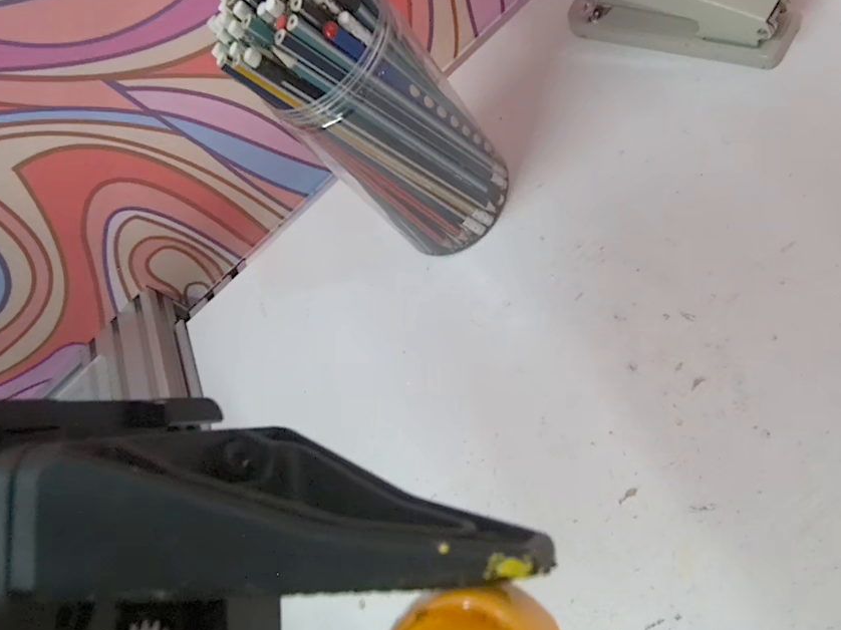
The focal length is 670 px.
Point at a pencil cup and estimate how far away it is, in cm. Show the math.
Location: (391, 132)
Edges: (336, 174), (448, 87)
Span in the image = √((448 - 336)² + (174 - 87)²) = 142 px
Actual span ≈ 7.9 cm
Distance = focal length × actual span / span in the image = 670 × 7.9 / 142 = 37.3 cm
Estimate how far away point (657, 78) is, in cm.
42.7
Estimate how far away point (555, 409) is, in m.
0.376
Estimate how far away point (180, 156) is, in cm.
55.0
